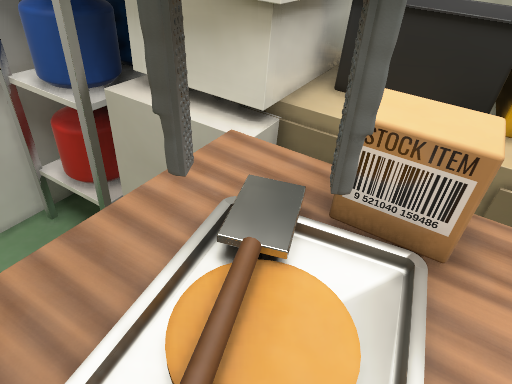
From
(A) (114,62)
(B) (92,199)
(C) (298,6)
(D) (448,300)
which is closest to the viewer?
(D) (448,300)

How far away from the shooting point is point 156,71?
0.549 ft

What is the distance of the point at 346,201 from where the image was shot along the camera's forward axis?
1.280 ft

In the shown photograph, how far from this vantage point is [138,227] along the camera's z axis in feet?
1.24

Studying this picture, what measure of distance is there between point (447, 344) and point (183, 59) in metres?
0.30

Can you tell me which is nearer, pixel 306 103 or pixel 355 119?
pixel 355 119

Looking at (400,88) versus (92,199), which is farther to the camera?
(92,199)

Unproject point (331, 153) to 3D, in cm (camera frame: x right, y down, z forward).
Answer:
(17.7, -9.0, 83.7)

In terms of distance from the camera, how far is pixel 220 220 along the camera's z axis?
37.7 centimetres

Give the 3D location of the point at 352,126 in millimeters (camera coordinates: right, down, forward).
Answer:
(46, -31, 169)

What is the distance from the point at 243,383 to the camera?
243 mm

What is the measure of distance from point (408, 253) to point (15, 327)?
0.35m

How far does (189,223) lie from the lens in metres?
0.39

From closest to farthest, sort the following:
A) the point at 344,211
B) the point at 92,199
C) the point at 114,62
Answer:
1. the point at 344,211
2. the point at 114,62
3. the point at 92,199

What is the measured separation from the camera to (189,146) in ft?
0.66

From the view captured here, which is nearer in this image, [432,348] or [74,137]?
[432,348]

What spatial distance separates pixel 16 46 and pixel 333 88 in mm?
1085

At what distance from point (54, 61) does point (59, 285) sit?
37.91 inches

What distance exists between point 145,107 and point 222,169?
19.68 inches

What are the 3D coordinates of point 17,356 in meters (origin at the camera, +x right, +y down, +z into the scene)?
(-0.173, 0.119, 0.260)

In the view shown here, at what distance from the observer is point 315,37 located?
0.90 metres

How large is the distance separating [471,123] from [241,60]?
53.1cm

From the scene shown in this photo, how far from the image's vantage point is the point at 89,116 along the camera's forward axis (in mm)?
1030
